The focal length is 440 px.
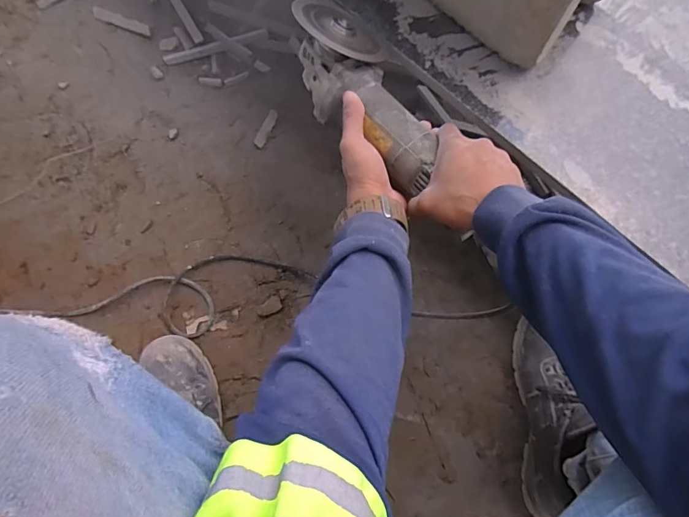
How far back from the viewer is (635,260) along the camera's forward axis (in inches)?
11.57

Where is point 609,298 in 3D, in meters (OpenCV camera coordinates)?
(0.166, 0.025, 0.276)

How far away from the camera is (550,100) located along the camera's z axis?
1.527 ft

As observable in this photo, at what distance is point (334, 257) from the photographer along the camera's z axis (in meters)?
0.362

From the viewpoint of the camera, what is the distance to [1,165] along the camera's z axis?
28.32 inches

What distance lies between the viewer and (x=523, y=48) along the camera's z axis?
0.437 meters

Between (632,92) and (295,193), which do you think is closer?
(632,92)

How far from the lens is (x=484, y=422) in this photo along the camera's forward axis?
628mm

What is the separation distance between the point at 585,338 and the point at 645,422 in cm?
5.6

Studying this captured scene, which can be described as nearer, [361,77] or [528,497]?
[361,77]

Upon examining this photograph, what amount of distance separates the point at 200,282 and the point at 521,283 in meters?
0.502

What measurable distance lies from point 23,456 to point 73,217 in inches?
24.92

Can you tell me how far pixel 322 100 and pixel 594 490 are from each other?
0.409 metres

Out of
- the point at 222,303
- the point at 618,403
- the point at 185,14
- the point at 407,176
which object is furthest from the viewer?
the point at 185,14

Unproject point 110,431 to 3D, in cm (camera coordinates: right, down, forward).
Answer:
(-10.6, 7.8, 20.1)

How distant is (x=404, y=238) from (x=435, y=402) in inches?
13.32

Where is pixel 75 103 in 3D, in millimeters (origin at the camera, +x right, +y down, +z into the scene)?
(-452, -260, 749)

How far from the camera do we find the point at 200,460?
26.0cm

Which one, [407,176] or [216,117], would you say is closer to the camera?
[407,176]

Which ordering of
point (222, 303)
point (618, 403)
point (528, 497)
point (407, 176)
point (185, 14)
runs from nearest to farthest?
point (618, 403), point (407, 176), point (528, 497), point (222, 303), point (185, 14)

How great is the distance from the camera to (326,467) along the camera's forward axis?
23.5 centimetres

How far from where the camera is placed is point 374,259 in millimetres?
355

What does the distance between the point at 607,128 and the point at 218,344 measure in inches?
22.49
